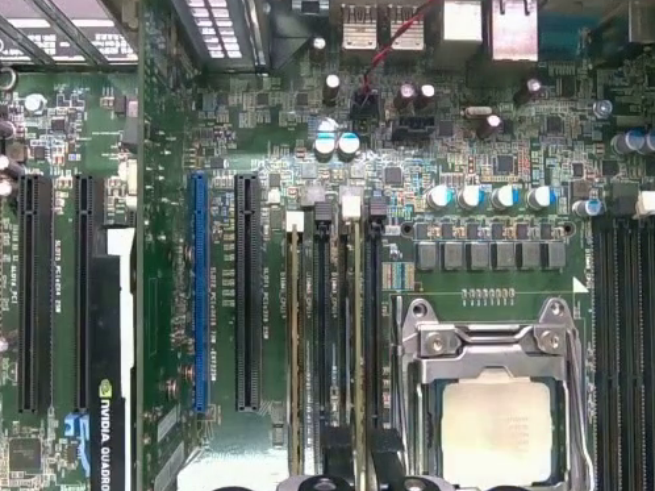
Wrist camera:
[request] whats closer to the camera pixel (x=376, y=475) or the motherboard at (x=303, y=127)
[reply] pixel (x=376, y=475)
[request] I'd like the distance from the camera to pixel (x=350, y=92). Give it in cm.
[reply] 21.0
[request] Please give distance of the CPU socket at (x=497, y=428) from pixel (x=354, y=265). Give it in cm.
[reply] 8.4
[request] distance camera the CPU socket at (x=497, y=428)
Give it in cm.
[reply] 20.0
[request] is pixel (x=55, y=367) closer than 30 cm to the camera
[reply] yes
[request] How far from the camera would you say pixel (x=354, y=265) is (cm)?
[reply] 20.3
[request] From where this photo was taken, how far away is pixel (x=612, y=103) (cm)?
[reply] 21.6
[request] Estimate the depth separation of pixel (x=230, y=257) relative to pixel (x=97, y=366). Give it in cm.
[reply] 7.2
